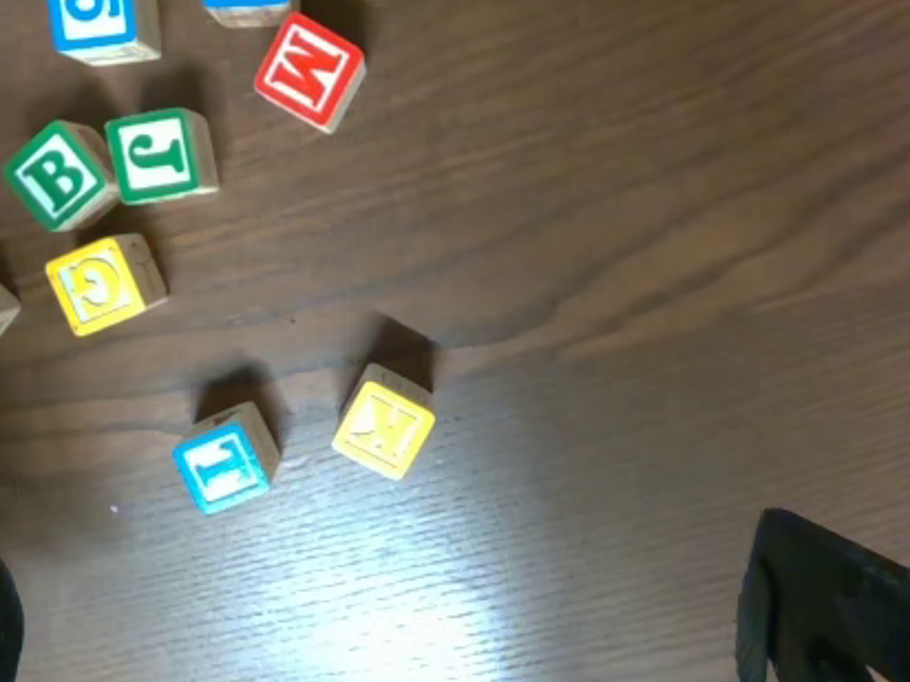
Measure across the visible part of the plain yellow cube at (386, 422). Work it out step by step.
True span ≈ 3.2 cm
Opposite edges: (350, 404), (425, 442)
Span in the image = sqrt((425 - 350)^2 + (442 - 404)^2) = 84 px
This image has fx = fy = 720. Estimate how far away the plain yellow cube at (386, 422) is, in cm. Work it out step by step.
Depth = focal length * true span / span in the image = 720 * 3.2 / 84 = 27.4 cm
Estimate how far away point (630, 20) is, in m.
0.270
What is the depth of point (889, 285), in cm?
28.2
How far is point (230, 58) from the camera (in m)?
0.280
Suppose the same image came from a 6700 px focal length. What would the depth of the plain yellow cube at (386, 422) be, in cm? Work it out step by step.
Depth = focal length * true span / span in the image = 6700 * 3.2 / 84 = 255.2 cm
